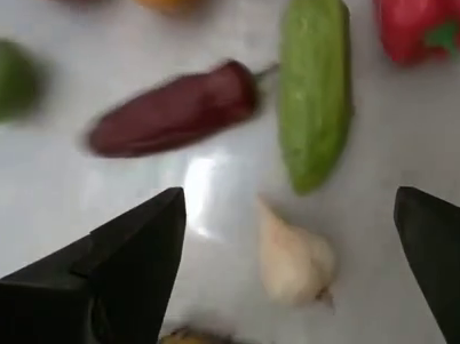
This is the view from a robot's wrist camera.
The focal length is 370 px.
If the photo were read like a map with north at the top, which of the white garlic or the green cucumber would be further south? Format: JSON
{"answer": "the white garlic"}

Suppose each object is pasted where the other one was. Is the white garlic now to the right or left of the purple eggplant? Format: JSON
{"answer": "left"}

Gripper's trailing side when heading for the purple eggplant, camera view: right or left? Format: JSON
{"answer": "right"}

Would cropping away the left half of the photo leave the green cucumber in it? Format: JSON
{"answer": "yes"}

Does a band rising from the image's bottom edge touch the white garlic before it touches the green cucumber? Format: JSON
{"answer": "yes"}

